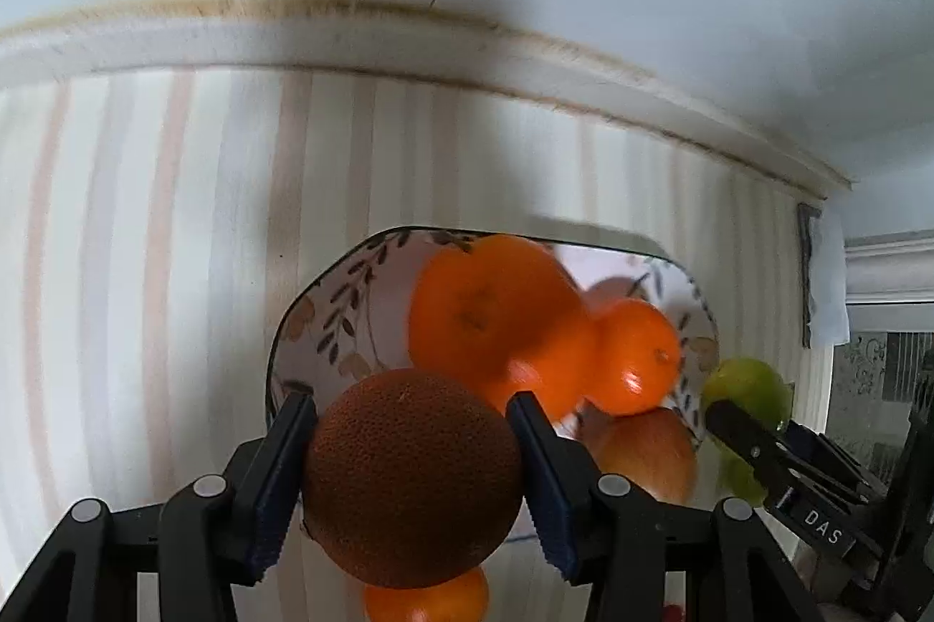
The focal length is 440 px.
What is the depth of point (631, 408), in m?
0.194
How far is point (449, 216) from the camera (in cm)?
22.5
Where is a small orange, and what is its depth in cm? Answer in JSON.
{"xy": [418, 618], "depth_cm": 16.3}
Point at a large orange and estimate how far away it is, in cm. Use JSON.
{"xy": [498, 320], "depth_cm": 14.9}
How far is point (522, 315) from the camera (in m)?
0.148
